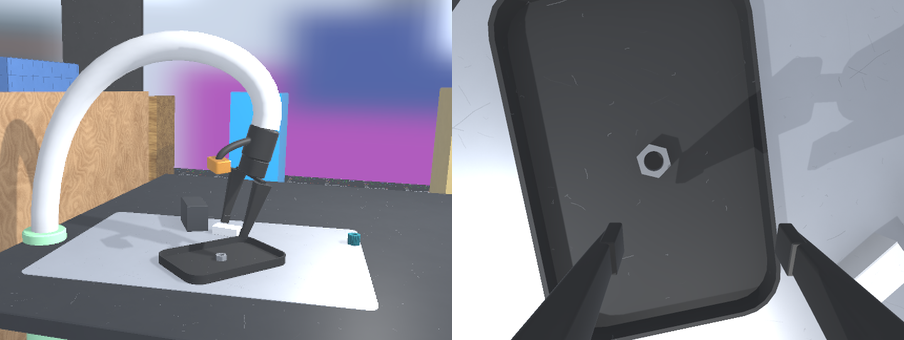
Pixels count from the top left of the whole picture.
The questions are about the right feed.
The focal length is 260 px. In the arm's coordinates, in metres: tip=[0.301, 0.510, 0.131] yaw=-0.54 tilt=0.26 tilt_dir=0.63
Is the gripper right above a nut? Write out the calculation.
Nut: at (654, 173)
Where the gripper would land: (686, 212)
Error right in the image ≈ -0.022 m
Error up in the image ≈ 0.029 m
Image right, in the arm's axes = (cos(yaw), sin(yaw)) = (cos(-0.54), sin(-0.54)) = (0.858, -0.514)
Image up, in the arm's axes = (-sin(yaw), cos(yaw)) = (0.514, 0.858)
Move = error right * image right + error up * image up = -0.022 * (0.858, -0.514) + 0.029 * (0.514, 0.858) = (-0.004, 0.036) m
New position = tip + move = (0.301, 0.510) + (-0.004, 0.036) = (0.297, 0.546) m
Distance to move = sqrt((-0.004)^2 + 0.036^2) = 0.036 m
Lined up (within 0.02 m)? 0.036 >= 0.02, so no
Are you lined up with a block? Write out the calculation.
Block: at (876, 266)
Where the gripper would land: (686, 212)
Error right in the image ≈ 0.130 m
Error up in the image ≈ -0.035 m
Image right, in the arm's axes = (cos(yaw), sin(yaw)) = (cos(-0.54), sin(-0.54)) = (0.858, -0.514)
Image up, in the arm's axes = (-sin(yaw), cos(yaw)) = (0.514, 0.858)
Move = error right * image right + error up * image up = 0.130 * (0.858, -0.514) + (-0.035) * (0.514, 0.858) = (0.094, -0.097) m
New position = tip + move = (0.301, 0.510) + (0.094, -0.097) = (0.395, 0.413) m
Distance to move = sqrt(0.094^2 + (-0.097)^2) = 0.135 m
Lined up (within 0.02 m)? 0.135 >= 0.02, so no
